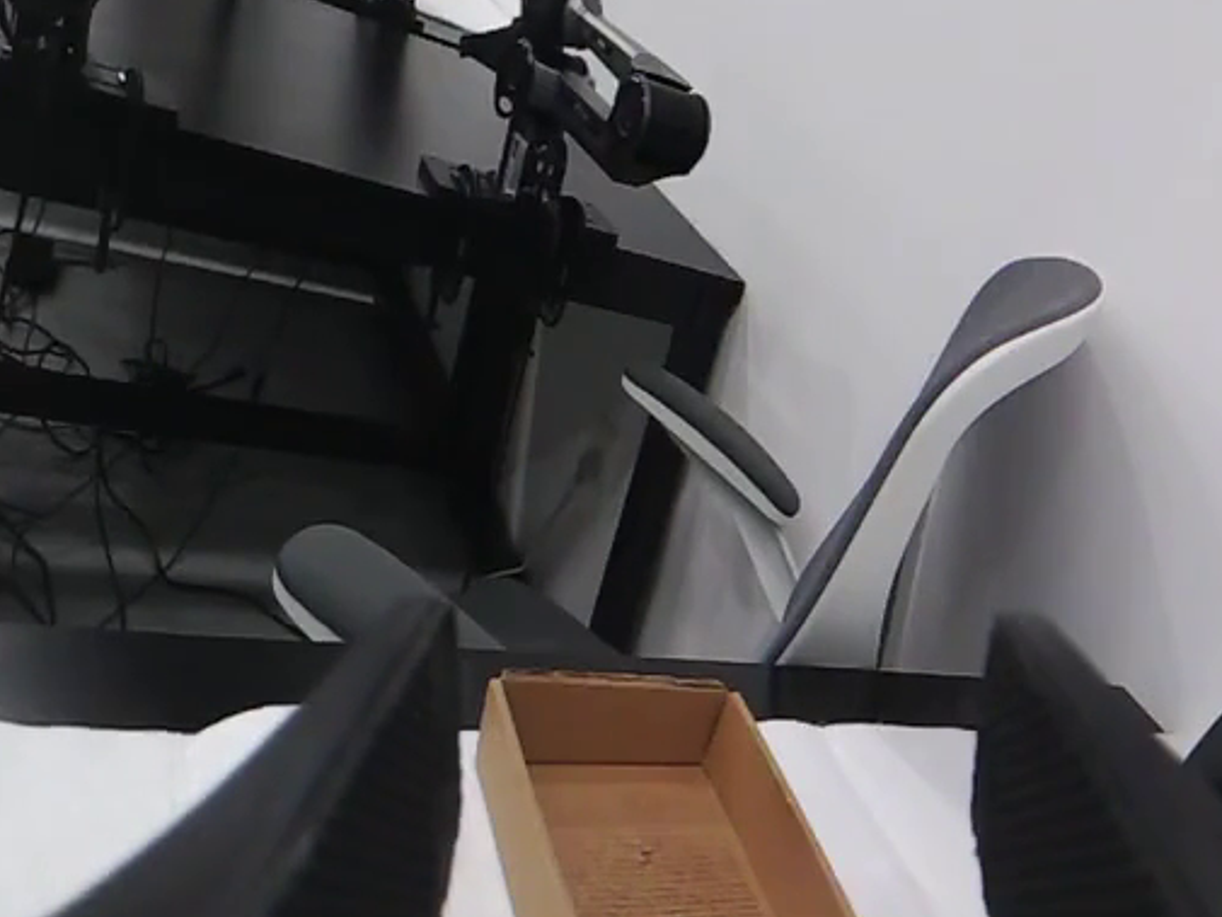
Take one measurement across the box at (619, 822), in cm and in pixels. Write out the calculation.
True size ≈ 12.3 cm
Edge pixels: (492, 822), (809, 822)
Size in pixels = 809 − 492 = 317 px
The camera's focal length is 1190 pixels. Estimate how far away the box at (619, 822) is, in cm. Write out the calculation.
Distance = focal length × true size / size in pixels = 1190 × 12.3 / 317 = 46.2 cm
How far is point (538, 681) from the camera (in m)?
0.488
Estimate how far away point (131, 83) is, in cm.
87.4
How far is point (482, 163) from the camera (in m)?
1.106
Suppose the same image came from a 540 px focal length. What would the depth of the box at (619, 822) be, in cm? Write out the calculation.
Distance = focal length × true size / size in pixels = 540 × 12.3 / 317 = 21.0 cm
